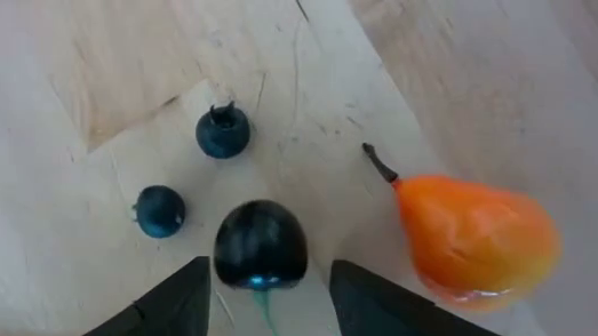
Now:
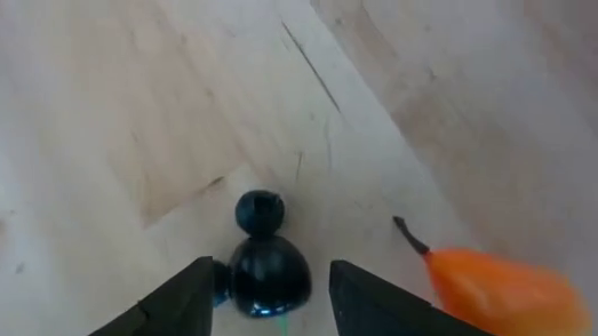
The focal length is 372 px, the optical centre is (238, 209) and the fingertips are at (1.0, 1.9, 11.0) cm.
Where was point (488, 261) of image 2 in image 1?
[462, 186]
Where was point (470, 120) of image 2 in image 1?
[450, 36]
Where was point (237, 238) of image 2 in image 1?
[193, 165]
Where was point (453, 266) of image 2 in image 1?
[422, 195]
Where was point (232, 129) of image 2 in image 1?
[191, 44]
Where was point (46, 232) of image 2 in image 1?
out of view
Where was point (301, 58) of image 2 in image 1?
out of view
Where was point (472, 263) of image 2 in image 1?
[443, 191]
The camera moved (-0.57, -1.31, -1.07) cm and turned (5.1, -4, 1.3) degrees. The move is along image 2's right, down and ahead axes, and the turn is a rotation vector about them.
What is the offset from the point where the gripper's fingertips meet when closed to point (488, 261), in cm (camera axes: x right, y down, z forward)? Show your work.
Match in image 1: (462, 186)
Lens distortion: small
With the camera's turn undone = (462, 186) rotated by (-5.1, 4, -1.3) degrees = (498, 213)
Disparity in y = 213 − 261 = -48 px
Pixels from centre = 213 − 209 = 4 px
Depth = (focal length × move down − pixels from centre × move ahead) / disparity = (372 × (-1.31) − 4 × (-1.07)) / (-48) = (-487.32 − (-4.28)) / (-48) = -483.04 / (-48) = 10.1 cm
Right of the camera = (x − centre x) × depth / focal length = (488 − 238) × 10.1 / 372 = 6.8 cm
Down from the camera = (y − centre y) × depth / focal length = (261 − 209) × 10.1 / 372 = 1.4 cm
Offset = (right, down, depth) − fingertips = (6.8, 1.4, 10.1) − (1.0, 1.9, 11.0) = (5.8, -0.5, -0.9) cm
If I closed now, would that point be between the fingertips? no
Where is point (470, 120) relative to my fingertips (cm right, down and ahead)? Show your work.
Match in image 1: (450, 36)
Lens distortion: small
With the camera's turn undone = (450, 36) rotated by (-5.1, 4, -1.3) degrees = (473, 63)
Disparity in y = 63 − 120 = -57 px
Pixels from centre = 63 − 209 = -146 px
Depth = (focal length × move down − pixels from centre × move ahead) / disparity = (372 × (-1.31) − (-146) × (-1.07)) / (-57) = (-487.32 − 156.22) / (-57) = -643.54 / (-57) = 11.3 cm
Right of the camera = (x − centre x) × depth / focal length = (470 − 238) × 11.3 / 372 = 7.0 cm
Down from the camera = (y − centre y) × depth / focal length = (120 − 209) × 11.3 / 372 = -2.7 cm
Offset = (right, down, depth) − fingertips = (7.0, -2.7, 11.3) − (1.0, 1.9, 11.0) = (6.0, -4.6, 0.3) cm
If I closed now, would that point be between the fingertips? no
